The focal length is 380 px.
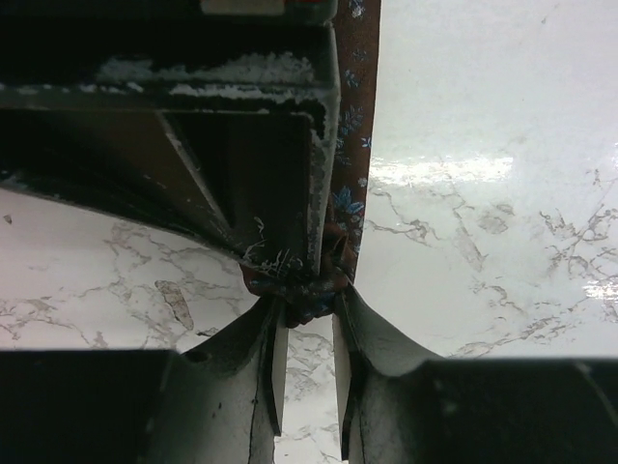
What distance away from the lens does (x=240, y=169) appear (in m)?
0.072

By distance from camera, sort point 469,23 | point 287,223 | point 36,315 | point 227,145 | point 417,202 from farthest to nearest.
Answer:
point 36,315 > point 417,202 > point 469,23 > point 287,223 > point 227,145

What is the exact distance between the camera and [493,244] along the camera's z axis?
0.150 metres

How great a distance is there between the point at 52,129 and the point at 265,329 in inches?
2.31

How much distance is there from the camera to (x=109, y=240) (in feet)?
0.489

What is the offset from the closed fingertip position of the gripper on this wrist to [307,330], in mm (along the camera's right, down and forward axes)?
(-1, 24, 18)

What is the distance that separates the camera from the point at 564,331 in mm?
168

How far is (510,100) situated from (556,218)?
5.2 cm

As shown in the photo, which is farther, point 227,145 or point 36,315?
point 36,315

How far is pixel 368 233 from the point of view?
0.148m

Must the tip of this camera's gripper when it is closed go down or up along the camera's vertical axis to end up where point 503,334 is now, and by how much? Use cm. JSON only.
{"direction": "down", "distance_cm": 2.7}

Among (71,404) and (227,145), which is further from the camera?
(227,145)

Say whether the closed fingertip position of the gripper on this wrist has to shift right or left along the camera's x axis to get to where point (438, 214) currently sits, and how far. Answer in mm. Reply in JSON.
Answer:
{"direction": "right", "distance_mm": 49}

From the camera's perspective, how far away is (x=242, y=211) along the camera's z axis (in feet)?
0.285

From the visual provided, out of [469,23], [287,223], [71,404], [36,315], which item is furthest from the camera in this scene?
[36,315]

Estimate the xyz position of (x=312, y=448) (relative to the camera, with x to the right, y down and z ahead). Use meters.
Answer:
(-0.001, 0.113, 0.199)

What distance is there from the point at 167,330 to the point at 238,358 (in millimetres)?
111

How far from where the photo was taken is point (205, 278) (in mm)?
156

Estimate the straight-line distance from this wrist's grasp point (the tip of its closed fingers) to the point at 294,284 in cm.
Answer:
2.6

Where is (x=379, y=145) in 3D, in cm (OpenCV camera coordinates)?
(2.3, -3.1, 13.4)

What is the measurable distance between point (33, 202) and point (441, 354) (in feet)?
0.593

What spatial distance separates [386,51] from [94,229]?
0.126m

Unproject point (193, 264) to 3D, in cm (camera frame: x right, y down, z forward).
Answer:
(-4.9, 1.2, 15.4)

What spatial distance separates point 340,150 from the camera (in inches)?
4.94

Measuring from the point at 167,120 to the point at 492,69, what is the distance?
0.365 feet

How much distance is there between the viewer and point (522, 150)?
0.444 feet

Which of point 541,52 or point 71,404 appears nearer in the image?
point 71,404
